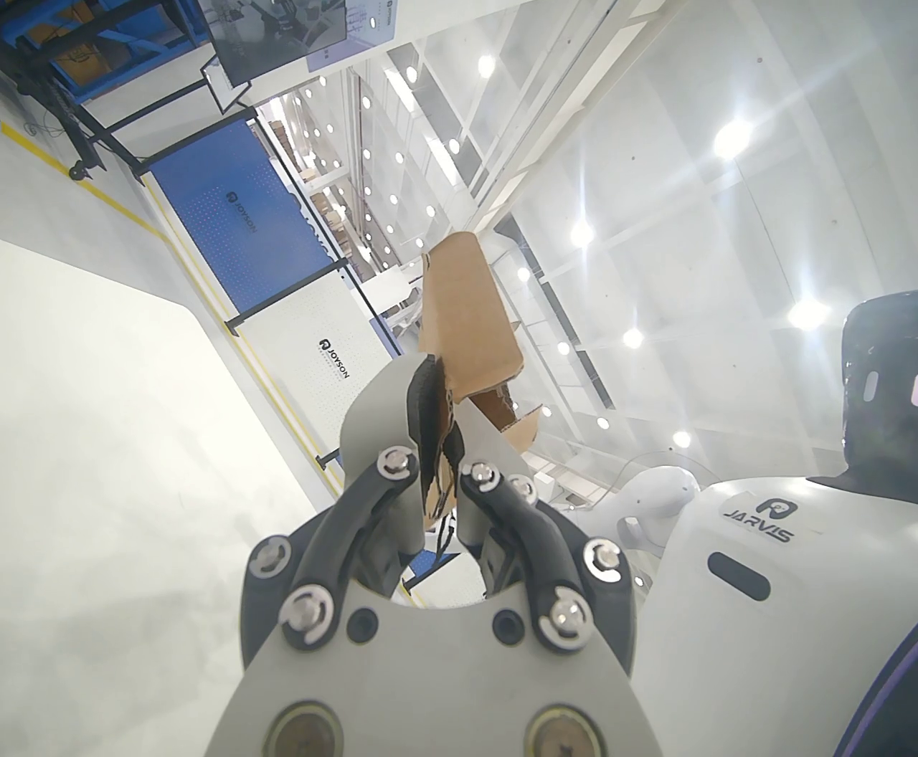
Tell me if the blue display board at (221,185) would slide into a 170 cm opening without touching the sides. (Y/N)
Y.

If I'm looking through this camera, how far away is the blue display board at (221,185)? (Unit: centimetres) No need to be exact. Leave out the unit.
278

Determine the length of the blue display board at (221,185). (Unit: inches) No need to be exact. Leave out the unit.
57

